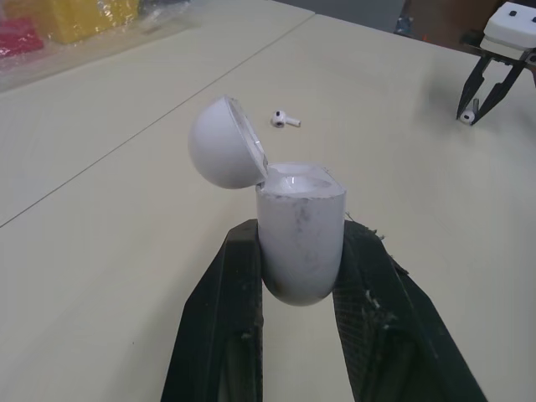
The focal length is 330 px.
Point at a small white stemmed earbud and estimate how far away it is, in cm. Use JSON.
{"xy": [280, 119], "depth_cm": 34.4}
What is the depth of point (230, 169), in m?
0.073
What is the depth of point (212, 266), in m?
0.071
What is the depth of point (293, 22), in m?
0.609
